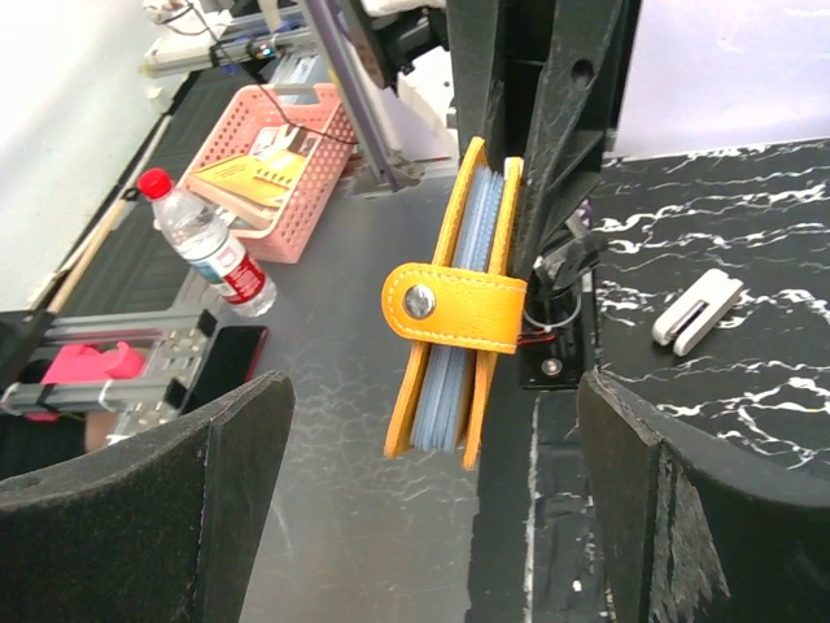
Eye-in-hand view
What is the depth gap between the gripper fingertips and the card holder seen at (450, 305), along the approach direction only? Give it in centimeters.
2.0
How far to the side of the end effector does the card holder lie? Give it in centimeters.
right: 0.5
